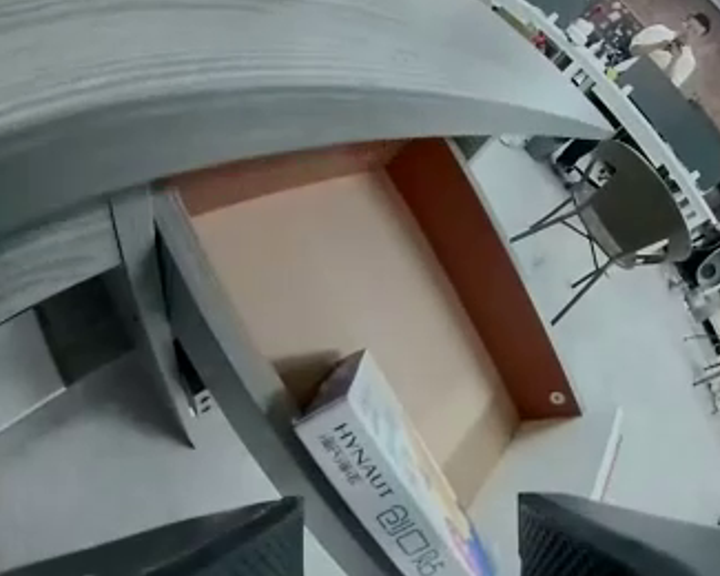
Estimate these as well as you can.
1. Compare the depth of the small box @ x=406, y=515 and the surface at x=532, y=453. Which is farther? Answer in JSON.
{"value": "surface at x=532, y=453"}
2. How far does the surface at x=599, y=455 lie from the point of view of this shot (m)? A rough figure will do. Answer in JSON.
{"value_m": 0.17}
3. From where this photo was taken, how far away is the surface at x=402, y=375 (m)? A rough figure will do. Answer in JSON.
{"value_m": 0.20}
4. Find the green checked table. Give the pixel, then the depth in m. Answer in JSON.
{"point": null, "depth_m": null}
